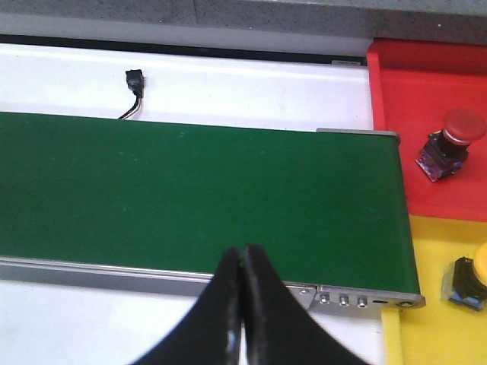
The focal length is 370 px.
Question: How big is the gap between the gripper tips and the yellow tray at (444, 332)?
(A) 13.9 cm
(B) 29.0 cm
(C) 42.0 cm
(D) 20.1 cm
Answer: B

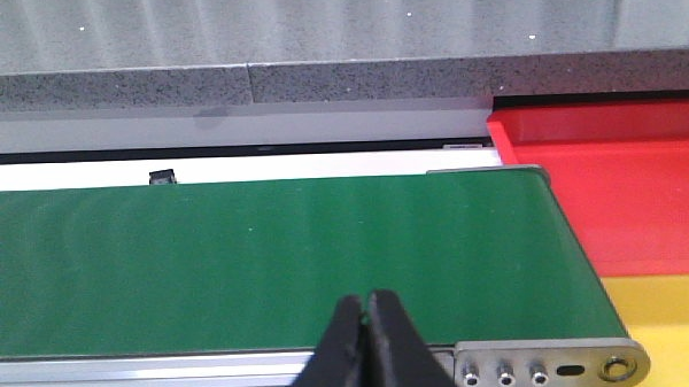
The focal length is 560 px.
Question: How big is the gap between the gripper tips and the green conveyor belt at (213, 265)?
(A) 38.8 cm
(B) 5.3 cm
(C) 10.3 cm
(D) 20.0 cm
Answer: D

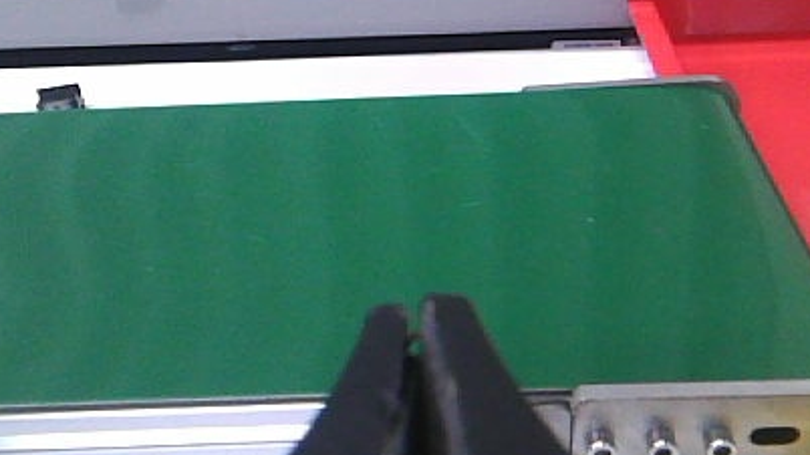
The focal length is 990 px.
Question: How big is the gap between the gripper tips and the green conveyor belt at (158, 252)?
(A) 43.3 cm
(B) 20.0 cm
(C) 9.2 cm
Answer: B

